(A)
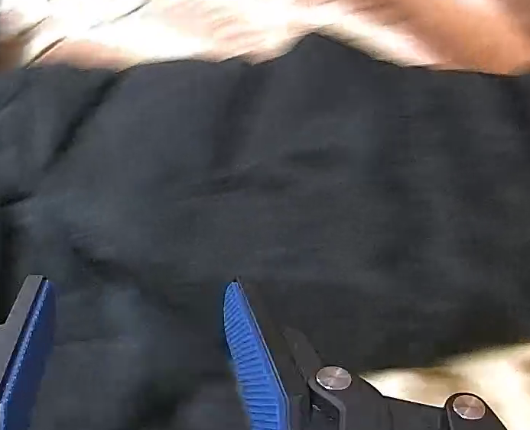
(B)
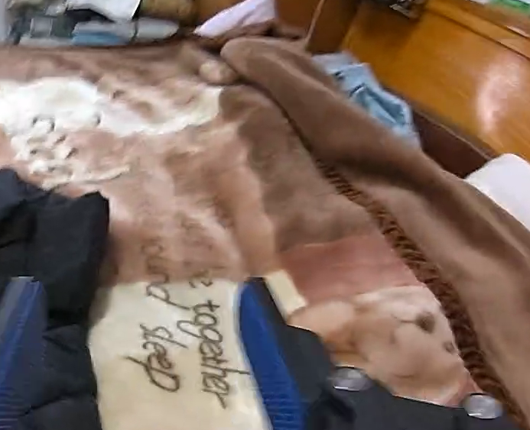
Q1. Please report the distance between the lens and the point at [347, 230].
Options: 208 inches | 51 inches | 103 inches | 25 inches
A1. 25 inches

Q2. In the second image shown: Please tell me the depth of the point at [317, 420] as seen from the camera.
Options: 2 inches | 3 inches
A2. 3 inches

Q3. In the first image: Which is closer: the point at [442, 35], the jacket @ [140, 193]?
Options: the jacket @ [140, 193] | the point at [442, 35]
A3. the jacket @ [140, 193]

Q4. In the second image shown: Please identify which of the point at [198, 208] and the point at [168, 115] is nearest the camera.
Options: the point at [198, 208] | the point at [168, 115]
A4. the point at [198, 208]

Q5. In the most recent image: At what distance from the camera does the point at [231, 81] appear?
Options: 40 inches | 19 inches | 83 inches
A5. 40 inches

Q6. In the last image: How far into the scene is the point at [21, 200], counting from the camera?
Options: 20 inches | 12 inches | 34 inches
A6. 20 inches

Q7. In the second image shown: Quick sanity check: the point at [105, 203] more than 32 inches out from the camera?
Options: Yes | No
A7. No

